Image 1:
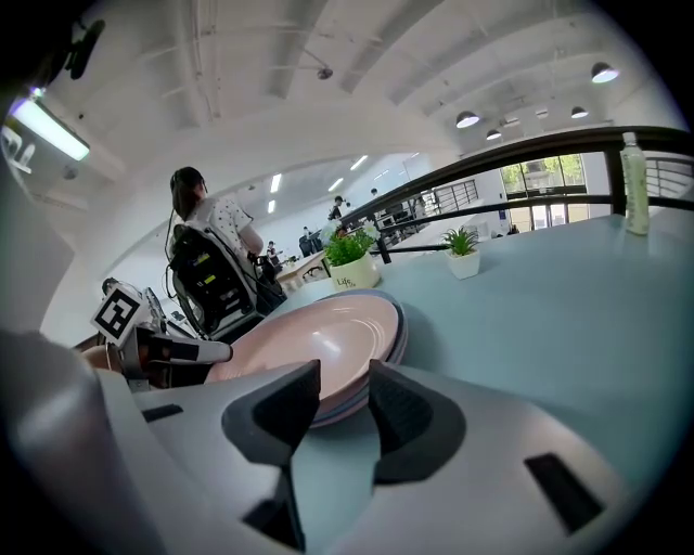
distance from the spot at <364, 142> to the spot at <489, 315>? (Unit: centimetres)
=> roughly 378.2 centimeters
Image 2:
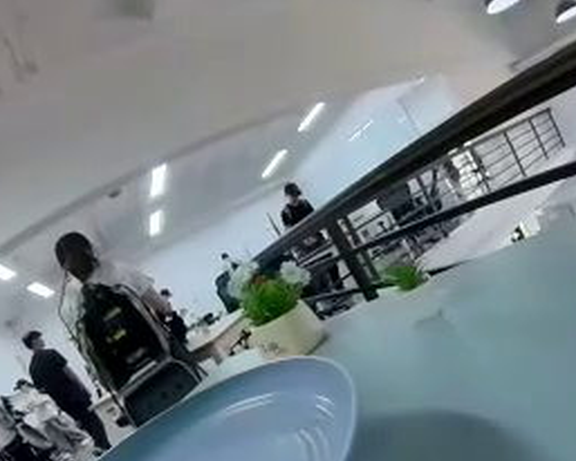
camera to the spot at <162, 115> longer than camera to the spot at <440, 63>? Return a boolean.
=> false
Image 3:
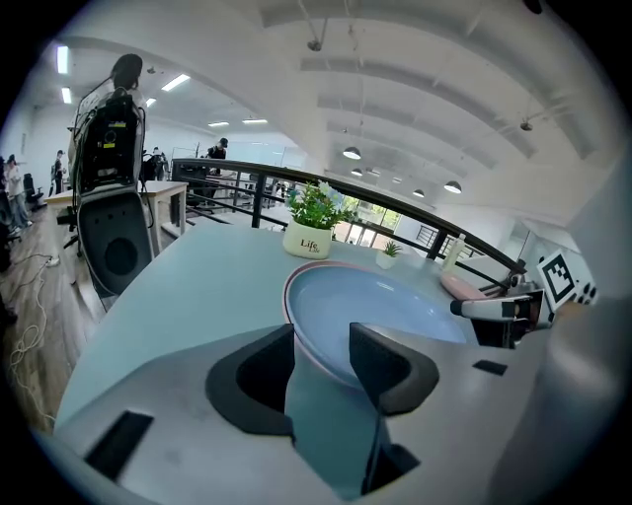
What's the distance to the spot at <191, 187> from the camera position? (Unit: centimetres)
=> roughly 181.2 centimeters
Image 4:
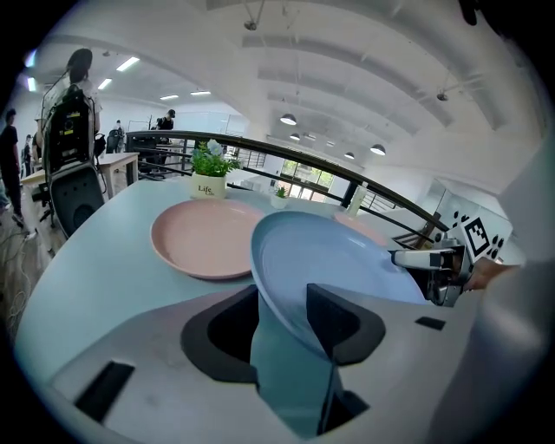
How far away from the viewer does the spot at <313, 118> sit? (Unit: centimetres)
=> roughly 468.1 centimeters
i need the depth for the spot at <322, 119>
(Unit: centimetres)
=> roughly 457.1 centimeters
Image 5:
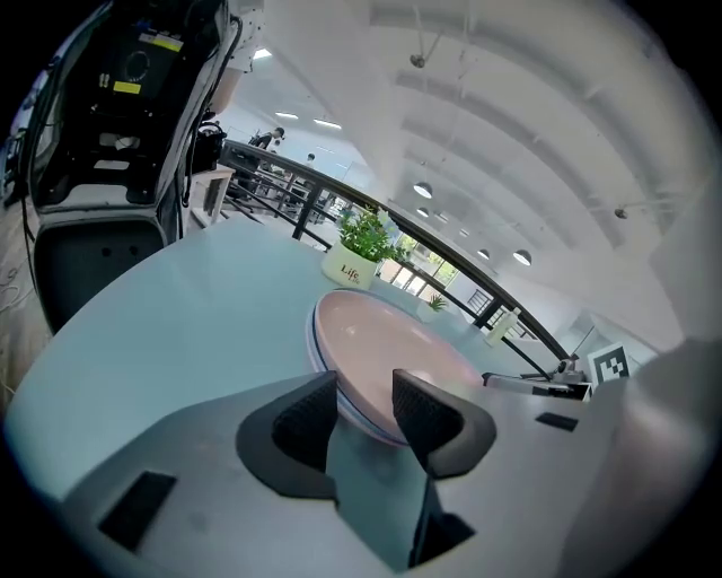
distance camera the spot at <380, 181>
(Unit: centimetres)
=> roughly 523.0 centimeters
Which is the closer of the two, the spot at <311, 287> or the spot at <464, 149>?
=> the spot at <311, 287>
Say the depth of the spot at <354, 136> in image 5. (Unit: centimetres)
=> roughly 277.6 centimeters
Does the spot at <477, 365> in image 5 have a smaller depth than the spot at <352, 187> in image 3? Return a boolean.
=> true
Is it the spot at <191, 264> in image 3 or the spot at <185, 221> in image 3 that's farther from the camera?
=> the spot at <185, 221> in image 3
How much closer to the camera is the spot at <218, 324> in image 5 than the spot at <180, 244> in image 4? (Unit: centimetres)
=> 5.3 centimeters
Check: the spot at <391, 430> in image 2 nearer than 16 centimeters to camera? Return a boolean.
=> false
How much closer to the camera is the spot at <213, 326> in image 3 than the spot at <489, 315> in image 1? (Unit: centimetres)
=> 2.9 centimeters
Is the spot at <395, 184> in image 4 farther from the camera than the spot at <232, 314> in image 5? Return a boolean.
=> true
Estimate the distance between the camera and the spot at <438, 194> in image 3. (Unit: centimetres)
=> roughly 543.8 centimeters
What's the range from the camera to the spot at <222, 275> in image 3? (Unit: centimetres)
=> roughly 21.7 centimeters
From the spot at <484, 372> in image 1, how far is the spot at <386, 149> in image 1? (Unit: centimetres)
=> roughly 420.7 centimeters
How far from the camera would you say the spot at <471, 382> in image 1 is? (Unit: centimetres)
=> roughly 11.4 centimeters
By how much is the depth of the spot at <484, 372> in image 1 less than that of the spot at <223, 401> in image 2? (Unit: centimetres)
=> 9.5 centimeters
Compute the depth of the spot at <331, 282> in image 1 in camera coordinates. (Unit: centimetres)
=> roughly 56.7 centimeters
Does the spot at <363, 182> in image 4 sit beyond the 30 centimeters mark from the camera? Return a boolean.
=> true
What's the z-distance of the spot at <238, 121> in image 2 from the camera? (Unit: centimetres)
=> roughly 315.3 centimeters
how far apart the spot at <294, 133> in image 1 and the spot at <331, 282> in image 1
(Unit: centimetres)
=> roughly 291.5 centimeters
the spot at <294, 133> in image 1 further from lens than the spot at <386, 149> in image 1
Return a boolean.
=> false
